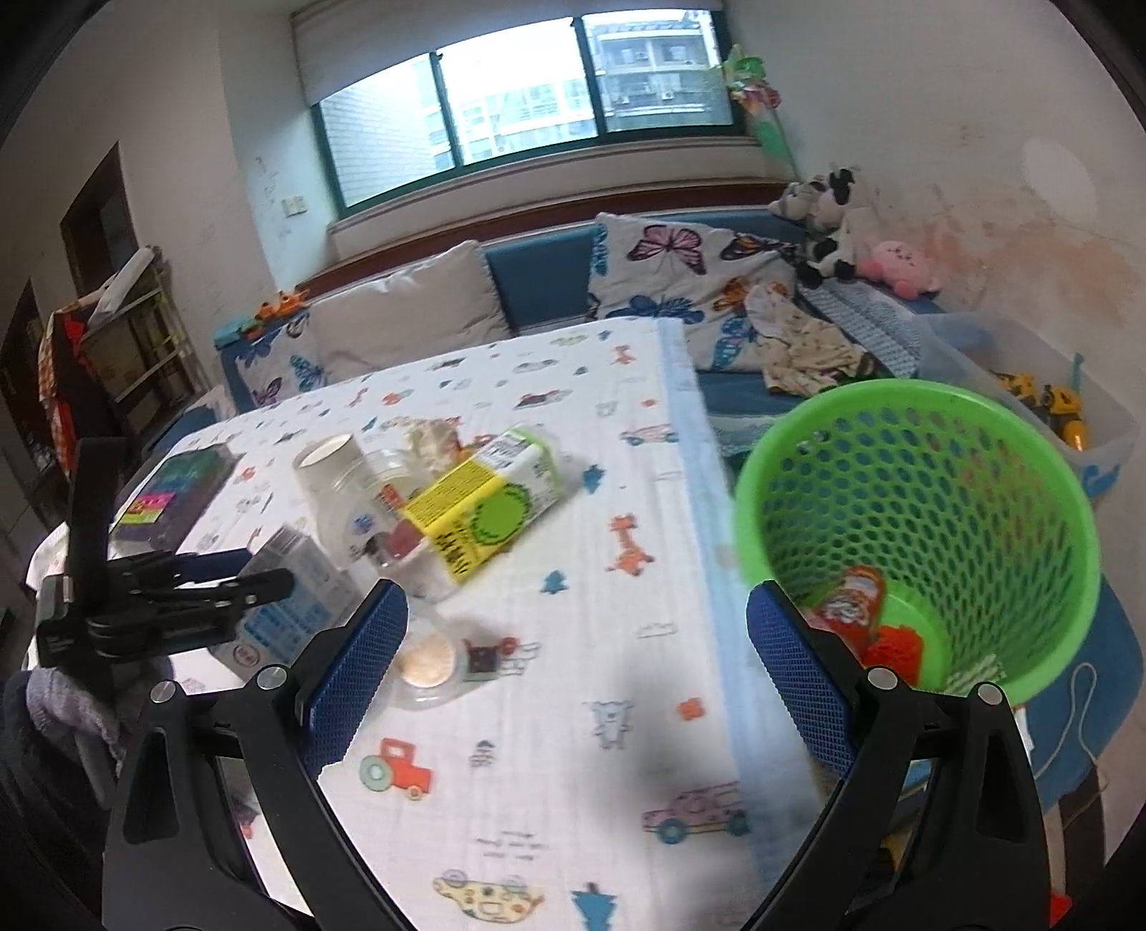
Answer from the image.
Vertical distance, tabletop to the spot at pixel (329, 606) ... 2.3 cm
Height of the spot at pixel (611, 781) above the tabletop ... 0.0 cm
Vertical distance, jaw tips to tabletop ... 10.6 cm
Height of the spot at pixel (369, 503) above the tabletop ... 6.9 cm
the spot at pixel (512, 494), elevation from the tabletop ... 3.7 cm
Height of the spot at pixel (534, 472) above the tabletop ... 4.0 cm
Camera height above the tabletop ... 21.2 cm
